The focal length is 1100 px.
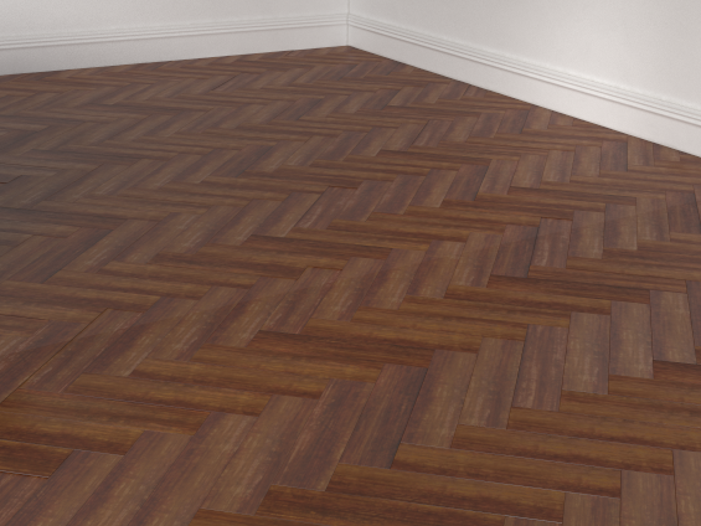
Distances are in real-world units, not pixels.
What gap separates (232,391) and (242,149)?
2562 millimetres

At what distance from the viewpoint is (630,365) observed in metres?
3.36

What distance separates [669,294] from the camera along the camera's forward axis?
388 centimetres

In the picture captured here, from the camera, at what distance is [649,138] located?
5859mm

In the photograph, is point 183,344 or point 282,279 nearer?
point 183,344

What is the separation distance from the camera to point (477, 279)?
3.99 meters

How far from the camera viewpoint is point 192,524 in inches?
102

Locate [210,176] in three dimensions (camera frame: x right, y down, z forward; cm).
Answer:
(-65, -40, 512)

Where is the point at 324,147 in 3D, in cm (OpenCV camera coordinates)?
(-13, -60, 564)

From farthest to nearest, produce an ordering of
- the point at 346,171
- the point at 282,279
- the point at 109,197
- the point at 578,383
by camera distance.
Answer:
1. the point at 346,171
2. the point at 109,197
3. the point at 282,279
4. the point at 578,383

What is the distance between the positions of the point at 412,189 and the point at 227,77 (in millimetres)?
2581

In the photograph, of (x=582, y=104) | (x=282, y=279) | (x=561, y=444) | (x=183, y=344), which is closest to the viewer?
(x=561, y=444)

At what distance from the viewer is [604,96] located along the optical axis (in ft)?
19.9

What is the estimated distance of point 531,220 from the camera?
461 centimetres

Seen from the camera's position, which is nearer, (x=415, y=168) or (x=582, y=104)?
(x=415, y=168)

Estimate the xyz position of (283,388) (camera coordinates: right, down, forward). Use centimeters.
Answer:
(-19, 36, 320)

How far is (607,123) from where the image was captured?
6117 millimetres

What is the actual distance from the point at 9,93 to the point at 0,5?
733 mm

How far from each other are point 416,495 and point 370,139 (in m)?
3.32

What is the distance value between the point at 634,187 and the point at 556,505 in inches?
107

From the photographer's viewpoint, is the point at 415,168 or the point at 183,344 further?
the point at 415,168

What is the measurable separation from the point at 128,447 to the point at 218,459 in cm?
25

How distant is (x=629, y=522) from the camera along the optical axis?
102 inches
